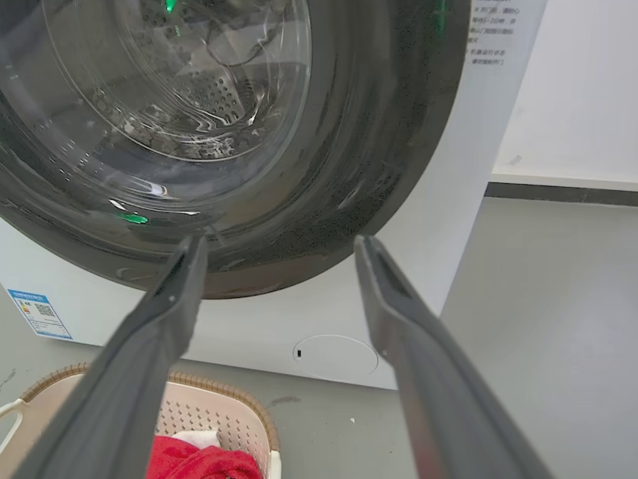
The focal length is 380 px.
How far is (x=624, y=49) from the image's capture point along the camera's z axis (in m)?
0.798

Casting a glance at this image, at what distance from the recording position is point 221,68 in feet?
1.126

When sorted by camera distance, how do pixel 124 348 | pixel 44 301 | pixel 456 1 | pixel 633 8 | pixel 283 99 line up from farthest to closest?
1. pixel 633 8
2. pixel 44 301
3. pixel 283 99
4. pixel 456 1
5. pixel 124 348

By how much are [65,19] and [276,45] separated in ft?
0.676

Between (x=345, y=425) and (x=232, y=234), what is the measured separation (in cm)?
33.4

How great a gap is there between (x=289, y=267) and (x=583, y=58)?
829 millimetres

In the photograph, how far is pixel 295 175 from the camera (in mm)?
326

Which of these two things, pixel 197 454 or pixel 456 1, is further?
pixel 197 454

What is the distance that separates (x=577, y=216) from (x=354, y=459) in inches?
31.73

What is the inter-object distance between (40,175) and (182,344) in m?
0.379

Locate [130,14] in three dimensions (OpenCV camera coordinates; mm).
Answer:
(-171, -205, 318)

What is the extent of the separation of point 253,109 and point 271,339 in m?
0.304

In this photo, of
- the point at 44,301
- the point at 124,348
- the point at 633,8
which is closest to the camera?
the point at 124,348

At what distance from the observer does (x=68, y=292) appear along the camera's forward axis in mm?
506

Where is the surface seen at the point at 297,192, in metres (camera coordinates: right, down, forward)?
(-0.020, -0.041, 0.331)

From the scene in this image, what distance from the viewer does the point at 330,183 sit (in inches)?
12.34

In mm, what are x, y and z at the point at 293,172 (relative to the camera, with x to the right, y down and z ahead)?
(-23, -58, 326)

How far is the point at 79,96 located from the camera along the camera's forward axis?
0.361 meters

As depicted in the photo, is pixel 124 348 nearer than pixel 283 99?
Yes

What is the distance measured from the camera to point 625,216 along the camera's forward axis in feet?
3.169

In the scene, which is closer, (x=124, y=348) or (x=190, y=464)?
(x=124, y=348)

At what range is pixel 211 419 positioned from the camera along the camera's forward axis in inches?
17.78

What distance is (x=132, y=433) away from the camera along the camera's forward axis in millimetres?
72
